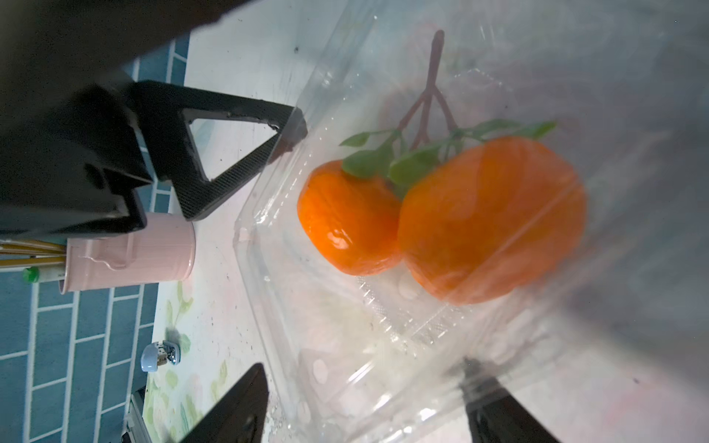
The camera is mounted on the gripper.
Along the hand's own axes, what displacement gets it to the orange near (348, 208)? You'd move 0.6 cm to the left, 4.3 cm up and 4.8 cm forward.
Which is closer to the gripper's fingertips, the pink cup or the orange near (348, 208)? It's the orange.
